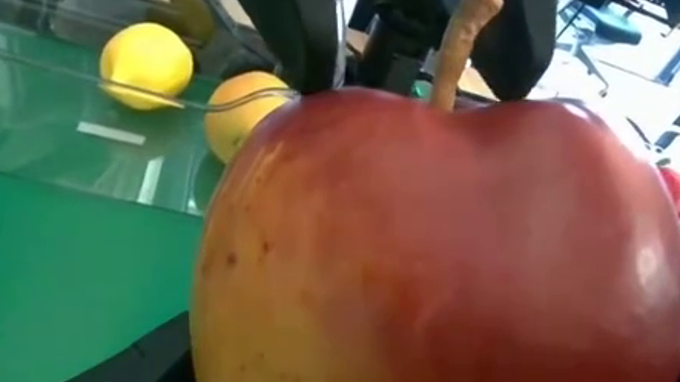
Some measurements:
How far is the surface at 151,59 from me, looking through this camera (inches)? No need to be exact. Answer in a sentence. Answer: Measured from the camera, the surface at 151,59 is 13 inches away.
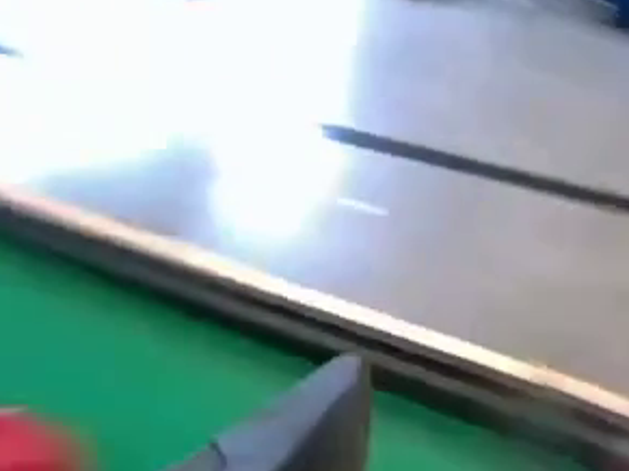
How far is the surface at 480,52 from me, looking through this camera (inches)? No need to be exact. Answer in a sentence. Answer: Measured from the camera, the surface at 480,52 is 99 inches away.
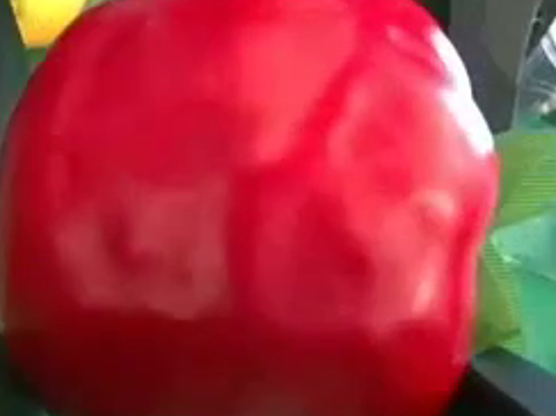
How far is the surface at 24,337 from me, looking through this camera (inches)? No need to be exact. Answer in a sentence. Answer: Measured from the camera, the surface at 24,337 is 3 inches away.
